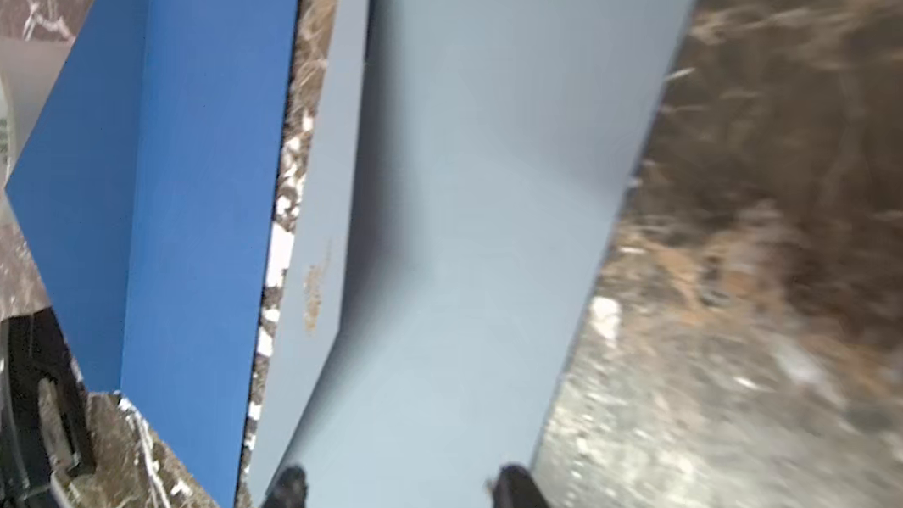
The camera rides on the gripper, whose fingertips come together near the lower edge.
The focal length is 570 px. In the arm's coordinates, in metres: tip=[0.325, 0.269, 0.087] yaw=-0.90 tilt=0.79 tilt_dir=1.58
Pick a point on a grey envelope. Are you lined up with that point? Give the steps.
Grey envelope: at (488, 211)
Spot straight below the gripper: (572, 378)
Offset right in the image ≈ -0.024 m
Offset up in the image ≈ 0.041 m
Image right, in the arm's axes = (cos(yaw), sin(yaw)) = (cos(-0.90), sin(-0.90)) = (0.622, -0.783)
Image up, in the arm's axes = (-sin(yaw), cos(yaw)) = (0.783, 0.622)
Move = offset right × image right + offset up × image up = -0.024 × (0.622, -0.783) + 0.041 × (0.783, 0.622) = (0.017, 0.044) m
Target = tip + move = (0.325, 0.269) + (0.017, 0.044) = (0.342, 0.313) m
Length of the move = √(0.017² + 0.044²) = 0.047 m
Lined up (within 0.02 m)? 0.047 ≥ 0.02, so no
